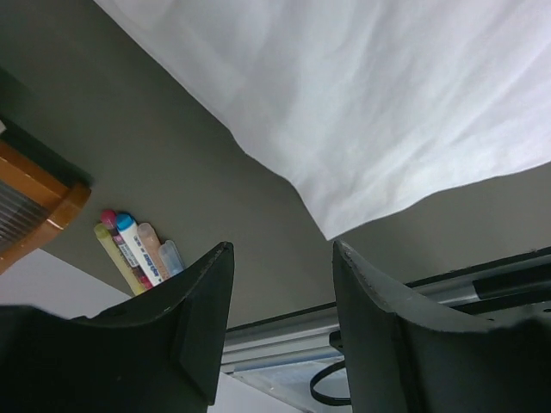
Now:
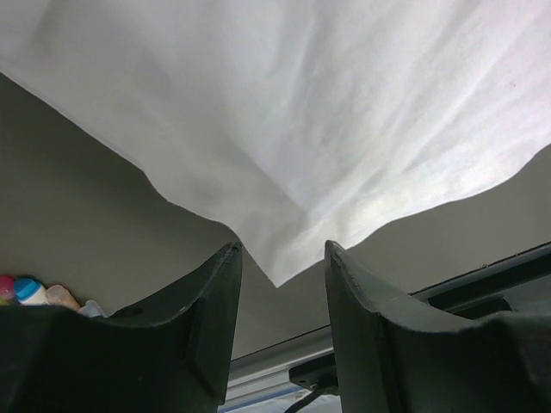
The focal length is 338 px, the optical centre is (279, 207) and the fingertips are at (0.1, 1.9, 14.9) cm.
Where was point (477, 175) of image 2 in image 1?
[525, 152]
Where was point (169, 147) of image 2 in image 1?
[252, 109]
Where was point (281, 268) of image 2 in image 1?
[332, 223]
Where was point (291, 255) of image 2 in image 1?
[342, 213]
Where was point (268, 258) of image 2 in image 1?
[322, 213]
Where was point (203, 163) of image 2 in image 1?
[278, 124]
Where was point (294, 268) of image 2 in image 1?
[344, 226]
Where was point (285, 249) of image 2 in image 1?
[338, 206]
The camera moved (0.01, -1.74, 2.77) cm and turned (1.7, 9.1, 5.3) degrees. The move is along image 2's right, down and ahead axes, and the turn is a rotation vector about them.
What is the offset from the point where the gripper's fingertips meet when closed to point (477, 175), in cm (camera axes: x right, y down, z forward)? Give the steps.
In image 1: (525, 152)
Lens distortion: small
With the camera's turn undone = (525, 152) rotated by (-1.7, -9.1, -5.3) degrees = (445, 149)
Disparity in x = 445 - 477 = -32 px
Pixels from centre = 445 - 279 = 166 px
Depth = (focal length × move right - pixels from centre × move ahead) / disparity = (338 × 0.01 - 166 × 2.77) / (-32) = (3.38 - 459.82) / (-32) = -456.44 / (-32) = 14.3 cm
Right of the camera = (x - centre x) × depth / focal length = (477 - 279) × 14.3 / 338 = 8.4 cm
Down from the camera = (y - centre y) × depth / focal length = (175 - 207) × 14.3 / 338 = -1.4 cm
From the fingertips = (right, down, depth) - fingertips = (8.4, -1.4, 14.3) - (0.1, 1.9, 14.9) = (8.3, -3.3, -0.6) cm
Between the fingers? no
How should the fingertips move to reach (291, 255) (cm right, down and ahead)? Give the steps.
In image 1: (342, 213)
Lens distortion: small
With the camera's turn undone = (342, 213) rotated by (-1.7, -9.1, -5.3) degrees = (288, 220)
Disparity in y = 220 - 255 = -35 px
Pixels from centre = 220 - 207 = 13 px
Depth = (focal length × move down - pixels from centre × move ahead) / disparity = (338 × (-1.74) - 13 × 2.77) / (-35) = (-588.12 - 36.01) / (-35) = -624.13 / (-35) = 17.8 cm
Right of the camera = (x - centre x) × depth / focal length = (291 - 279) × 17.8 / 338 = 0.6 cm
Down from the camera = (y - centre y) × depth / focal length = (255 - 207) × 17.8 / 338 = 2.5 cm
From the fingertips = (right, down, depth) - fingertips = (0.6, 2.5, 17.8) - (0.1, 1.9, 14.9) = (0.5, 0.6, 2.9) cm
Between the fingers? no
